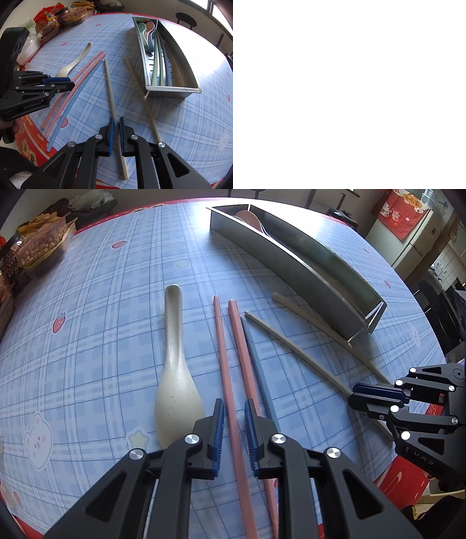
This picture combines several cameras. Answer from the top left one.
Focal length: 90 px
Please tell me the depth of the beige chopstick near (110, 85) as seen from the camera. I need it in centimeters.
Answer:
That's 15.6 centimeters.
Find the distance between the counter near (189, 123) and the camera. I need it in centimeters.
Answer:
11.2 centimeters, roughly.
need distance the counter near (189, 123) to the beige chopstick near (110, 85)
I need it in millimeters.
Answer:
Roughly 159 millimeters.
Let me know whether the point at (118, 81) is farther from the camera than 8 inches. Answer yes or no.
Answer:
No.
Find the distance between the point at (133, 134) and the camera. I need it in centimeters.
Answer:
Roughly 8.8 centimeters from the viewpoint.
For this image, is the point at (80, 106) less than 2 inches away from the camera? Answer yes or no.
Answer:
No.
